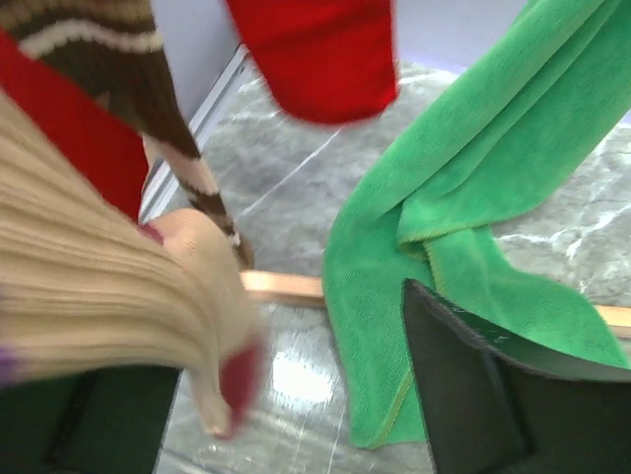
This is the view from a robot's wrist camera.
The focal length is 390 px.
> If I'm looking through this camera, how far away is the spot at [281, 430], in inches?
That's 9.8 inches.
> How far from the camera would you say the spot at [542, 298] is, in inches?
Depth: 9.8 inches.
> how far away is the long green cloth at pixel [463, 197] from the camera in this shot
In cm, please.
That's 26.1 centimetres.
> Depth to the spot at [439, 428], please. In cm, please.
That's 10.8 centimetres.
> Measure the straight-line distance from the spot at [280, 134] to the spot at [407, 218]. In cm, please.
I'd say 15.9 centimetres.
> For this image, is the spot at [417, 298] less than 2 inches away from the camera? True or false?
False
